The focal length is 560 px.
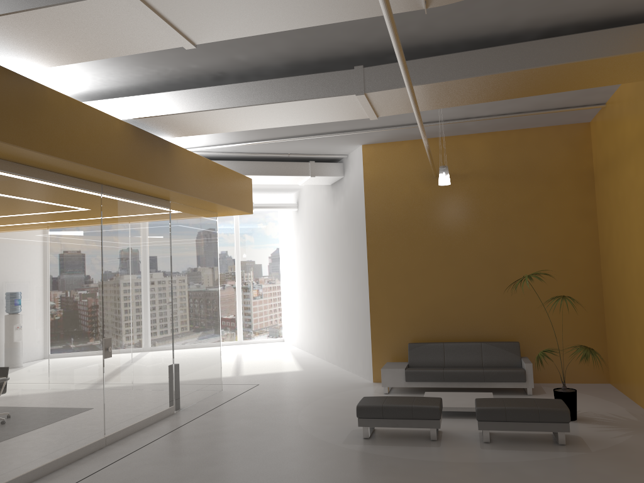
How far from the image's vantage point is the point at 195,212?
960 centimetres

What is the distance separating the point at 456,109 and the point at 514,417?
4.67 metres

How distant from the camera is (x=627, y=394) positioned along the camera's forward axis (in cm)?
841

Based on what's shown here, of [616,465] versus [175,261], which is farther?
[175,261]

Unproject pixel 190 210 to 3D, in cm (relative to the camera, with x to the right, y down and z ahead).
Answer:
(-222, -52, 944)

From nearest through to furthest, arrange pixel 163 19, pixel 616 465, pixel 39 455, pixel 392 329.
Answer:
pixel 163 19 → pixel 616 465 → pixel 39 455 → pixel 392 329

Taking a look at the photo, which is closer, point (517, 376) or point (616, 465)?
point (616, 465)

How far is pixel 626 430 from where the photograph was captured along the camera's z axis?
263 inches

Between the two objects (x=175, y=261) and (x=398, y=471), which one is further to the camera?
(x=175, y=261)

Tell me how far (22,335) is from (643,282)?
24.6 ft

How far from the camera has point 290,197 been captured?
55.2 ft

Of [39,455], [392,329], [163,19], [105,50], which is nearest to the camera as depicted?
[163,19]

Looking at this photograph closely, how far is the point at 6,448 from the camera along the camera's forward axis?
5.45 meters

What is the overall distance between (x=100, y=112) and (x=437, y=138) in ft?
20.2

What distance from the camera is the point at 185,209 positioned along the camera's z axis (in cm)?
928

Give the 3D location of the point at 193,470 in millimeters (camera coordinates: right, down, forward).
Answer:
(-1358, 2414, 5889)

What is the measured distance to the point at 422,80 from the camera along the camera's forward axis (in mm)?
6096

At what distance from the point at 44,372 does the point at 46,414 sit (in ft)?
1.48

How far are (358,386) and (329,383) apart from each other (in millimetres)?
682

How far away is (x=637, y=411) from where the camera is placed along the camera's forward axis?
7.53 meters

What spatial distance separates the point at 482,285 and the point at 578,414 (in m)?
3.01

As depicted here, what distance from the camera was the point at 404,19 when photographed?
18.3ft

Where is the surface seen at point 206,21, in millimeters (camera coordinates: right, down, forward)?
(-951, -1811, 4596)
